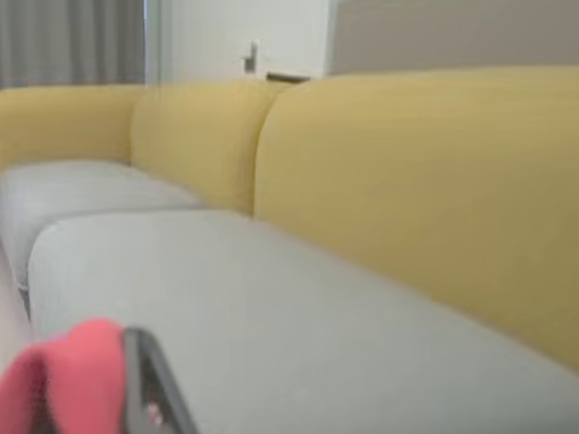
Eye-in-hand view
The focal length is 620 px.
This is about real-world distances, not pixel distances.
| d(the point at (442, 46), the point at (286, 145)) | 0.39 m |
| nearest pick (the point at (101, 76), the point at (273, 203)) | the point at (273, 203) |
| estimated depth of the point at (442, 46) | 1.55 m |
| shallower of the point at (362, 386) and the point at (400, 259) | the point at (362, 386) |
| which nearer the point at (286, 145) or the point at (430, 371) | the point at (430, 371) |
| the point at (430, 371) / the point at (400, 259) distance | 0.46 m |
